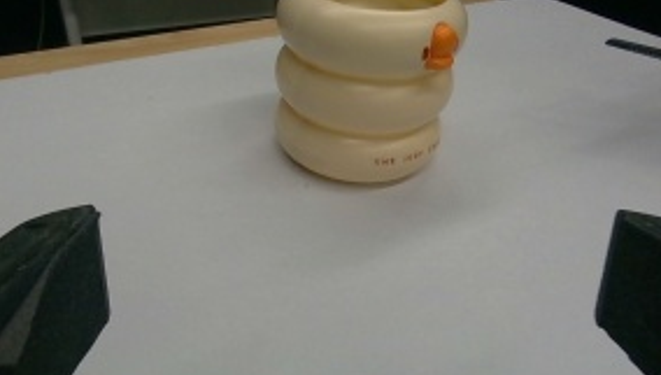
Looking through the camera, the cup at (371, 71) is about 25 cm away.
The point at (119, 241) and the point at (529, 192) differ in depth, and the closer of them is the point at (119, 241).
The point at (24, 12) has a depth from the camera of 143 cm.
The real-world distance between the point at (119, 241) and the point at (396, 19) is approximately 17 cm.
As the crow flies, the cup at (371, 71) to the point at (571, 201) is 15 cm.
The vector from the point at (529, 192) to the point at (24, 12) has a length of 160 cm.
